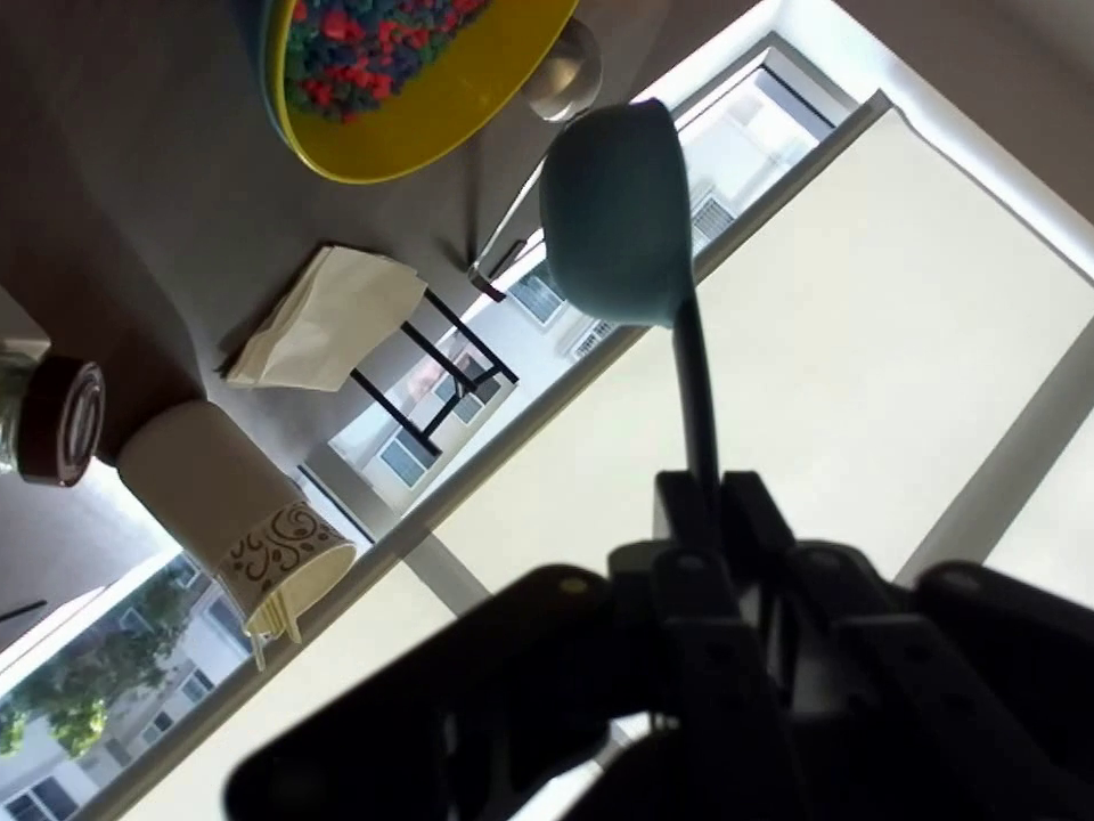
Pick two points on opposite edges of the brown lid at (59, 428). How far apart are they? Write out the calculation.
Physical size ≈ 4.2 cm
Opposite edges: (52, 483), (70, 358)
Size in the image = √((70 - 52)² + (483 - 358)²) = 126 px
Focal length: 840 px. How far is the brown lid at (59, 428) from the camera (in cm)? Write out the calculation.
Depth = focal length × physical size / size in the image = 840 × 4.2 / 126 = 28.0 cm
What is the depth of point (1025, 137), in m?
1.54
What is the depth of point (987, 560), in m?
1.45
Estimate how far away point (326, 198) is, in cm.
52.3
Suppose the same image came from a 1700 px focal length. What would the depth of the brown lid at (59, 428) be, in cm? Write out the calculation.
Depth = focal length × physical size / size in the image = 1700 × 4.2 / 126 = 56.7 cm
